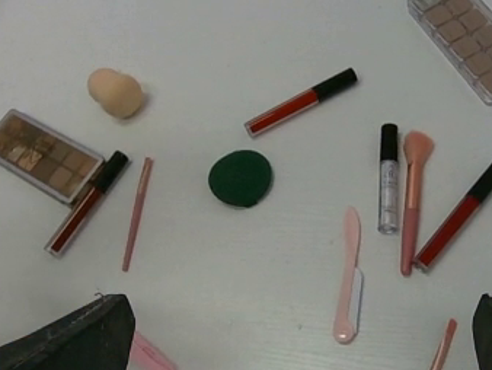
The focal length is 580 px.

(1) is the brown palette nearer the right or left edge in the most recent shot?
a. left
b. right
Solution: a.
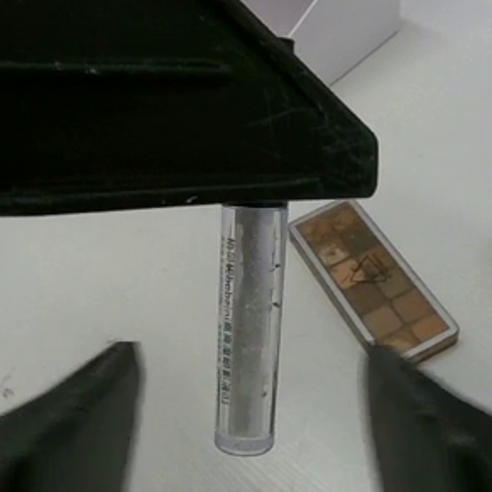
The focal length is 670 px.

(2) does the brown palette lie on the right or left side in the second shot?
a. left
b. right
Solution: b.
